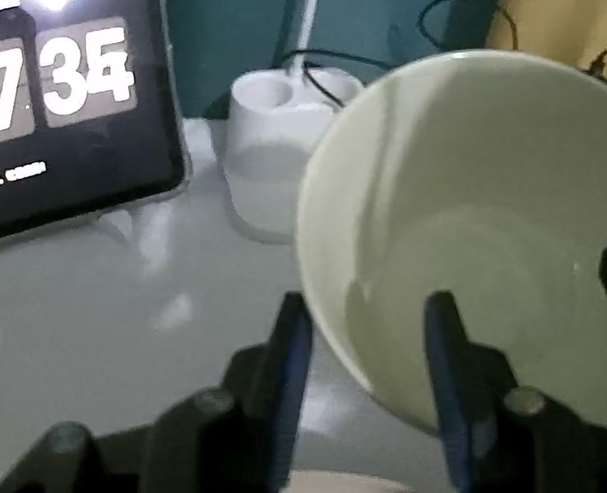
Which one is more in the foreground, the spot at (382, 444) or the spot at (103, 275)?
Answer:
spot at (382, 444)
What is the depth value of the spot at (216, 31)? Give it in meters. Number only.
Answer:
0.321
The spot at (422, 443) is how far from the camera? Give it in meters. Number only.
Answer:
0.233
the camera and the spot at (596, 85) more than 0.059 m apart?
Answer:
Yes
For the spot at (342, 382) and the spot at (275, 434), whose distance to the camera is larger?
Answer:
spot at (342, 382)
